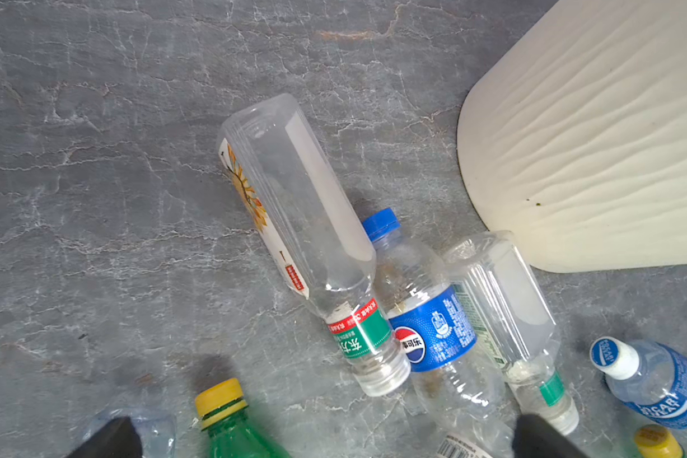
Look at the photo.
Should someone who says the white-capped blue-labelled bottle at (660, 383) appears right of the gripper in the wrist camera view be corrected?
(a) yes
(b) no
b
If I nudge the yellow cap at (223, 397) away from the white cap at (615, 358), which way does it travel in the photo, left or right?
(a) left
(b) right
a
If you walked around to the far side and faced the camera, would the white-capped blue-labelled bottle at (660, 383) be on your right or left relative to the yellow cap at (223, 397)?
(a) right
(b) left
b
